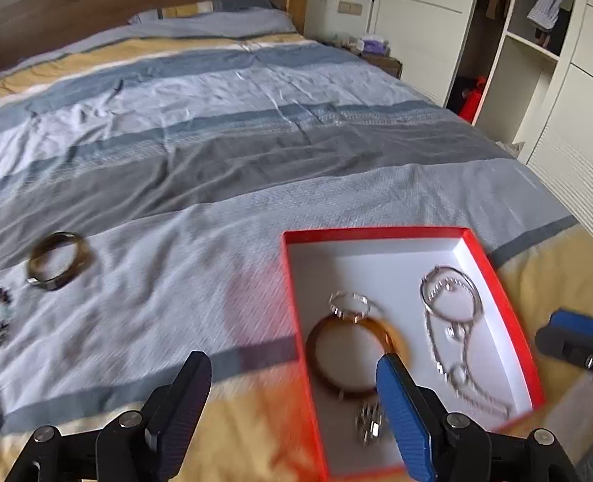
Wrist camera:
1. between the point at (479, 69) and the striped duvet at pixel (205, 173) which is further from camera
point at (479, 69)
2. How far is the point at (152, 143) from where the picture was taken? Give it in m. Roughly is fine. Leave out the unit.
0.45
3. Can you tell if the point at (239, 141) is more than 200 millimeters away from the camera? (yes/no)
yes
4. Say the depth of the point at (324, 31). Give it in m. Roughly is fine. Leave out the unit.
1.66
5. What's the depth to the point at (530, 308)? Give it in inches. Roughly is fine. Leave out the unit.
11
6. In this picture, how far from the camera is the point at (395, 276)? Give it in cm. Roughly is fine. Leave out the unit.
30
